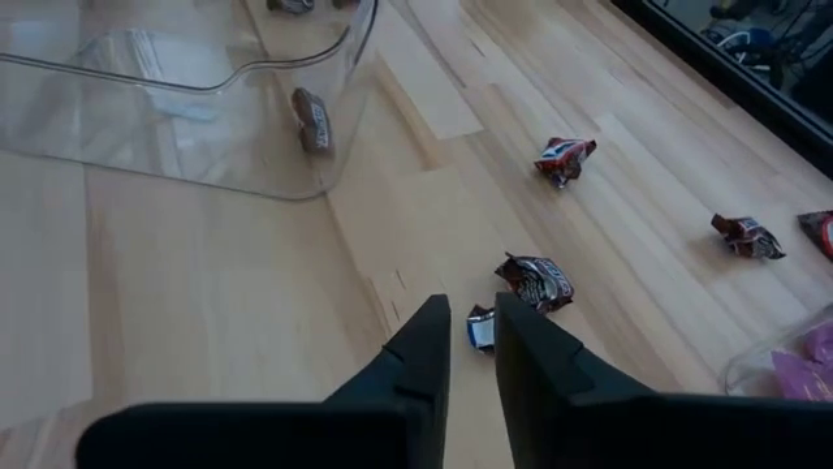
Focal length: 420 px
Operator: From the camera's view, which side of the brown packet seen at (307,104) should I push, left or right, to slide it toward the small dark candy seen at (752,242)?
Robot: left
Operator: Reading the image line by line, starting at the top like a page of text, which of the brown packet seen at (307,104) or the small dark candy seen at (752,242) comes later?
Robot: the small dark candy
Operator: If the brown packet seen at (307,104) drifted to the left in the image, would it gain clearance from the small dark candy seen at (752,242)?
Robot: yes
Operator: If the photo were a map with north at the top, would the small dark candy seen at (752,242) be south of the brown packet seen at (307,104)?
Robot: yes
